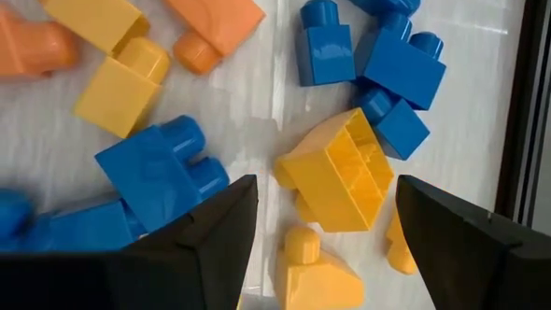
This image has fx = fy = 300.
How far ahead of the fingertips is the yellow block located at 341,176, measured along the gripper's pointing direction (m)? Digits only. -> 0.079
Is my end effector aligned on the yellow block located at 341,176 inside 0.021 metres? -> Nope.
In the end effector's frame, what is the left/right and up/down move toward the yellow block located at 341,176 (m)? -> 0.017 right and 0.033 down
